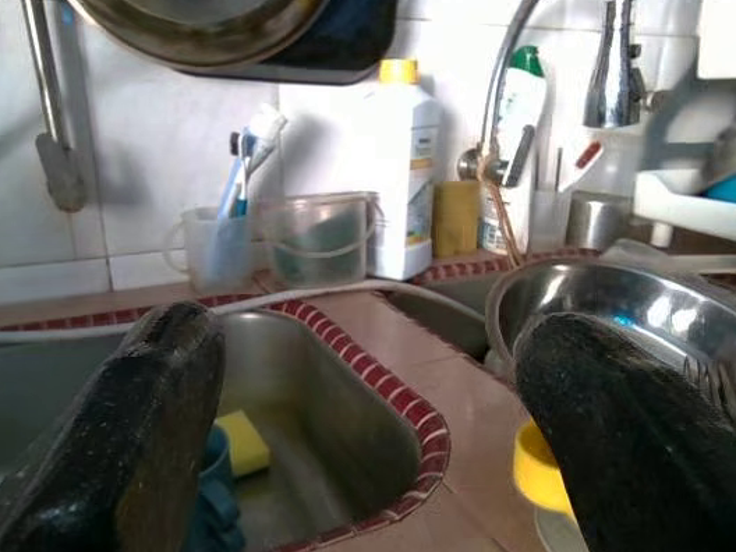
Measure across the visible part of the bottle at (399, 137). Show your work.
Actual size ≈ 22.6 cm
Endpoints: (390, 277), (405, 60)
Size in pixels = √((405 − 390)² + (277 − 60)²) = 218 px
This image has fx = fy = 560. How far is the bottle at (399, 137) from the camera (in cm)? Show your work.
Distance = focal length × actual size ÷ size in pixels = 560 × 22.6 ÷ 218 = 58.1 cm
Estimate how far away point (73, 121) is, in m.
0.53
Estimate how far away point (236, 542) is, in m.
0.42
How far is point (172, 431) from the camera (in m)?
0.07
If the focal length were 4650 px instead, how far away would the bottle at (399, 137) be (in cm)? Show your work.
Distance = focal length × actual size ÷ size in pixels = 4650 × 22.6 ÷ 218 = 482.1 cm
